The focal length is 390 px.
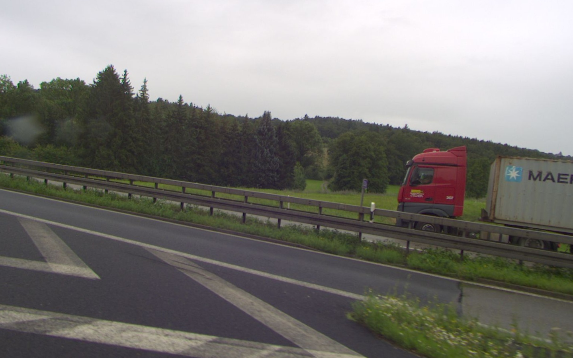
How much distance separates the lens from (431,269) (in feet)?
32.0

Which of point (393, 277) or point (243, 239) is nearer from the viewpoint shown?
point (393, 277)

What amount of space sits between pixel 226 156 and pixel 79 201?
64459 mm

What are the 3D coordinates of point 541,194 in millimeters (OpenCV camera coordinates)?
(9557, 567, 15517)

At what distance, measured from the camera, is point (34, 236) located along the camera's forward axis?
7.12m

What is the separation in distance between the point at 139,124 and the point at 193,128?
9.88 m

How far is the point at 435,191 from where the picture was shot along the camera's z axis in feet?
55.3

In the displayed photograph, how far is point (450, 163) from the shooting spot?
16.7 meters

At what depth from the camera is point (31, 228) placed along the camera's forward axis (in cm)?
791

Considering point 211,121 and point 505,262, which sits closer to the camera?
point 505,262

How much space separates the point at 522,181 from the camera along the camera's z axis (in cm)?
1578

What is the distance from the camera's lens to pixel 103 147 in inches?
2607

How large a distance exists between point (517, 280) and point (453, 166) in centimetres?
809

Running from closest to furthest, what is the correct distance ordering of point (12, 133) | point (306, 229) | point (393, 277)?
point (393, 277)
point (306, 229)
point (12, 133)

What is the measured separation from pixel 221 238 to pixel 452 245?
5.98 meters

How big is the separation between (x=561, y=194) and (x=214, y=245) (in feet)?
43.8

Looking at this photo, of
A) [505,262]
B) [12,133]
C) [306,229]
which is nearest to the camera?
[505,262]

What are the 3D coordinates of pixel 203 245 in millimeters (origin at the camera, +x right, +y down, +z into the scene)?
(-1898, 1462, 8802)

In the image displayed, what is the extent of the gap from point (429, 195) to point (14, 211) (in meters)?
14.9

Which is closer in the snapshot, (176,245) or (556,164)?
(176,245)

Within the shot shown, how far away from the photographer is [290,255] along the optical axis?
9.24 m

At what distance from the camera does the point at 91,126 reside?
6745cm

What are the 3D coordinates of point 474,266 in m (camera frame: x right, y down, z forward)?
(4.57, 2.06, 9.93)
